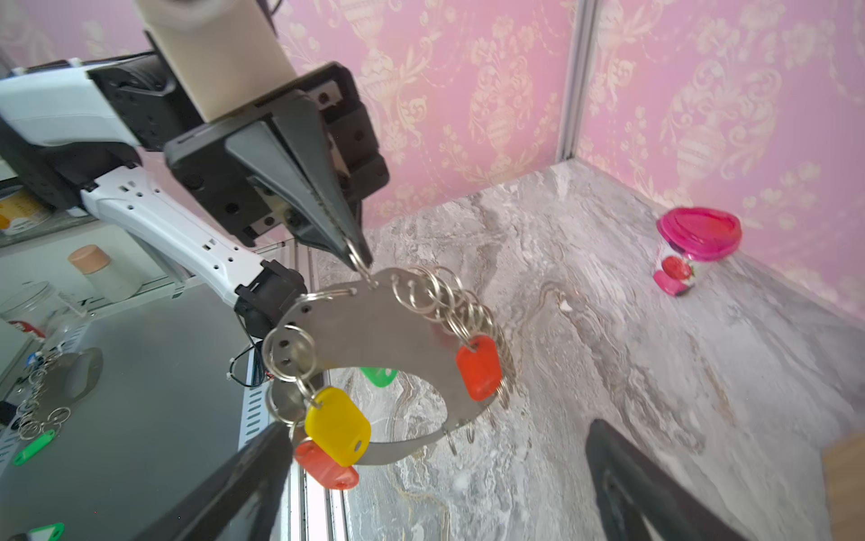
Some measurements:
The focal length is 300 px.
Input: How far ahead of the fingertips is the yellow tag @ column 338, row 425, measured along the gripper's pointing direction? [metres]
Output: Approximately 0.029 metres
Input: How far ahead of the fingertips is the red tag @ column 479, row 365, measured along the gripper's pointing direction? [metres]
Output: Approximately 0.050 metres
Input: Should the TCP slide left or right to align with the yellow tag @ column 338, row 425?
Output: Left
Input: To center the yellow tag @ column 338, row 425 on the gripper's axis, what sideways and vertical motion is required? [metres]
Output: 0.042 metres to the left and 0.034 metres down
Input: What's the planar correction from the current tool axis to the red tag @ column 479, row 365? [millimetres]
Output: 23 millimetres to the right and 22 millimetres down
